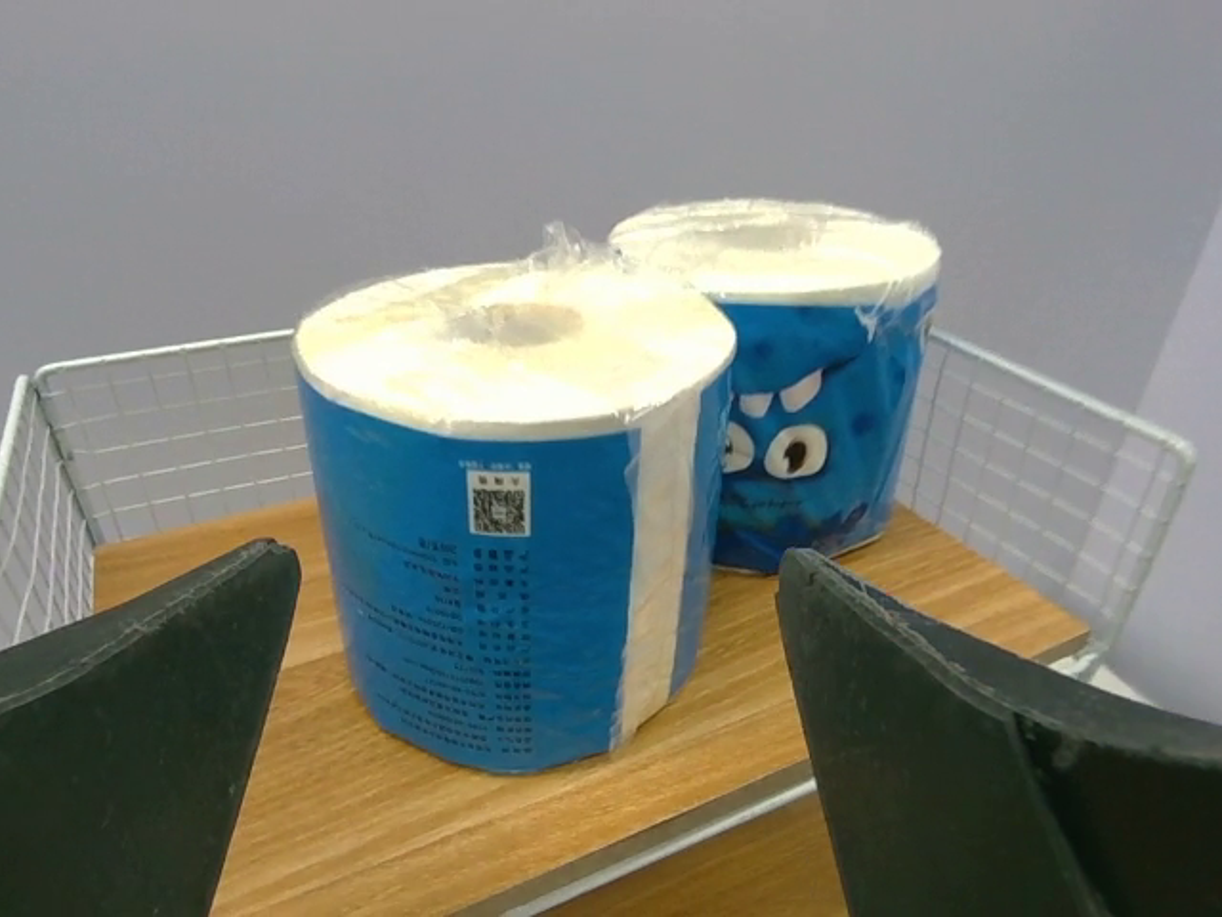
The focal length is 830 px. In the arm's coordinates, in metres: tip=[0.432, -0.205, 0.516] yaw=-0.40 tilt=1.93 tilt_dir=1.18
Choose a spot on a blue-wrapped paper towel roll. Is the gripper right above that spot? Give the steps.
Blue-wrapped paper towel roll: at (516, 383)
Going straight down, the gripper lands at: (533, 867)
Error right in the picture ≈ -0.006 m
Error up in the picture ≈ 0.044 m
Picture right, in the arm's axes = (cos(yaw), sin(yaw)) = (cos(-0.40), sin(-0.40)) = (0.921, -0.389)
Picture up, in the arm's axes = (-sin(yaw), cos(yaw)) = (0.389, 0.921)
Move = error right * picture right + error up * picture up = -0.006 * (0.921, -0.389) + 0.044 * (0.389, 0.921) = (0.012, 0.043) m
Target = tip + move = (0.432, -0.205) + (0.012, 0.043) = (0.444, -0.162) m
Length of the move = sqrt(0.012^2 + 0.043^2) = 0.045 m
Lined up (within 0.02 m)? 0.045 >= 0.02, so no
